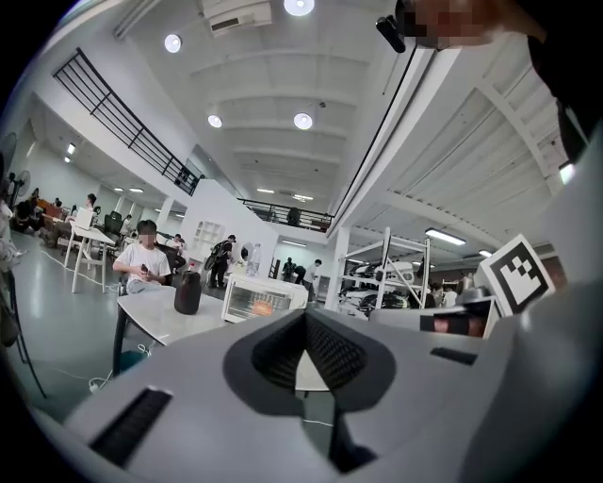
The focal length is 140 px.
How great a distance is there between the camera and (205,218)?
163.15 inches

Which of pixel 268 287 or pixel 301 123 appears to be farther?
pixel 301 123

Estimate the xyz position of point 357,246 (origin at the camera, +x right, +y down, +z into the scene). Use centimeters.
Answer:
(193.4, 26.5, 470.1)

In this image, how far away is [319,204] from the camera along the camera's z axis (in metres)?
6.962

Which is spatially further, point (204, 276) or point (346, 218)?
point (204, 276)

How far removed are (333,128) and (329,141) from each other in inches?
21.34

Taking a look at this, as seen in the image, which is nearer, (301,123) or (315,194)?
(301,123)

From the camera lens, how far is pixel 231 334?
65 millimetres

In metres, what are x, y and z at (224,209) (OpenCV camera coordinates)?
(-2.559, -0.971, 4.323)

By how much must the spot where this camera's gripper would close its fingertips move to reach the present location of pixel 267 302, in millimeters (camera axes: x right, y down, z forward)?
(-195, 290, 607)

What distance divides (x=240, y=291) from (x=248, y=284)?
6.7 centimetres

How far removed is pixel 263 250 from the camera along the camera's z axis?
433.7 cm

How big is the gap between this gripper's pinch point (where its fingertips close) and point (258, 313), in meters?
0.734

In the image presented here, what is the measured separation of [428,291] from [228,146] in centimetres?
778.1

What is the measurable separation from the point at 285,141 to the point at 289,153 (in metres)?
0.565

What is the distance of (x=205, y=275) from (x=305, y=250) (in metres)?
3.959

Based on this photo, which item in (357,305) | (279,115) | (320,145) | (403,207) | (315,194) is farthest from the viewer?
(315,194)

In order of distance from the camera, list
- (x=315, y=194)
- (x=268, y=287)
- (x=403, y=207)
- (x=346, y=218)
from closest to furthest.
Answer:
(x=268, y=287), (x=403, y=207), (x=346, y=218), (x=315, y=194)

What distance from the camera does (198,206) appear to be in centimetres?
416.8

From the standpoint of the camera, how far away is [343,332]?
2.70 inches

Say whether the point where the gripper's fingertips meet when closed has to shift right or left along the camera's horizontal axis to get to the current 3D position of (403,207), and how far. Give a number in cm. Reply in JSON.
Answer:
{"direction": "right", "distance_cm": 172.5}

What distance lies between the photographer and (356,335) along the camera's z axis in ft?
0.210

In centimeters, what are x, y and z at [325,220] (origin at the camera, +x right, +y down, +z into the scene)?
(109.7, -86.6, 641.6)

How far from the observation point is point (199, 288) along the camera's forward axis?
0.644m

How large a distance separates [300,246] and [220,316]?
5.506m

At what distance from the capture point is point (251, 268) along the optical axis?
30.21 inches

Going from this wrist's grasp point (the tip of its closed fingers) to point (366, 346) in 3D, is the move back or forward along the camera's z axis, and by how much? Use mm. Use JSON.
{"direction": "back", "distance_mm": 56}
